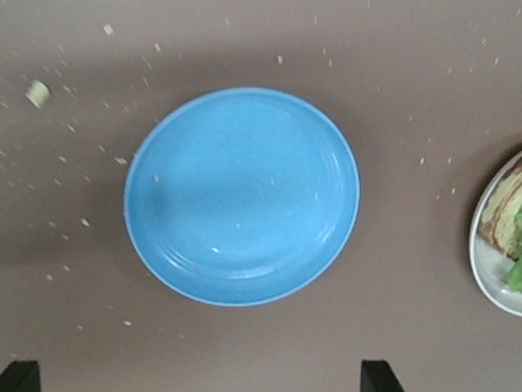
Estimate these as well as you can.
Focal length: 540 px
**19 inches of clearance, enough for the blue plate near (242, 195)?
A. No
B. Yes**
B

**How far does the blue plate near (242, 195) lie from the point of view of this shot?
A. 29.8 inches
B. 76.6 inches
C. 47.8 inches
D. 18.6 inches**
D

